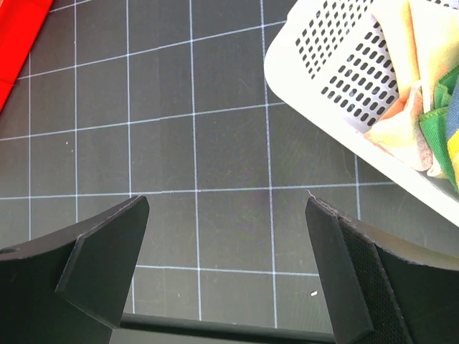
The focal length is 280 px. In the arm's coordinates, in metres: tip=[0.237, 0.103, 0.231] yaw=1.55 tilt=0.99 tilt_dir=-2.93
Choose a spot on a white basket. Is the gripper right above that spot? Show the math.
White basket: pixel (328, 68)
Where the gripper would land: (284, 198)
Error right in the picture ≈ 0.057 m
Error up in the picture ≈ 0.155 m
Picture right, in the arm's axes = (cos(yaw), sin(yaw)) = (cos(1.55), sin(1.55)) = (0.021, 1.000)
Picture up, in the arm's axes = (-sin(yaw), cos(yaw)) = (-1.000, 0.021)
Move = error right × picture right + error up × picture up = 0.057 × (0.021, 1.000) + 0.155 × (-1.000, 0.021) = (-0.154, 0.060) m
Target = tip + move = (0.237, 0.103) + (-0.154, 0.060) = (0.083, 0.163) m
Length of the move = √((-0.154)² + 0.060²) = 0.165 m
Lined up (within 0.02 m)? 0.165 ≥ 0.02, so no
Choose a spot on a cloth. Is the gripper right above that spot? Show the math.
Cloth: pixel (397, 134)
Where the gripper would land: (284, 198)
Error right in the picture ≈ 0.110 m
Error up in the picture ≈ 0.057 m
Picture right, in the arm's axes = (cos(yaw), sin(yaw)) = (cos(1.55), sin(1.55)) = (0.021, 1.000)
Picture up, in the arm's axes = (-sin(yaw), cos(yaw)) = (-1.000, 0.021)
Move = error right × picture right + error up × picture up = 0.110 × (0.021, 1.000) + 0.057 × (-1.000, 0.021) = (-0.055, 0.111) m
Target = tip + move = (0.237, 0.103) + (-0.055, 0.111) = (0.182, 0.214) m
Length of the move = √((-0.055)² + 0.111²) = 0.124 m
Lined up (within 0.02 m)? 0.124 ≥ 0.02, so no
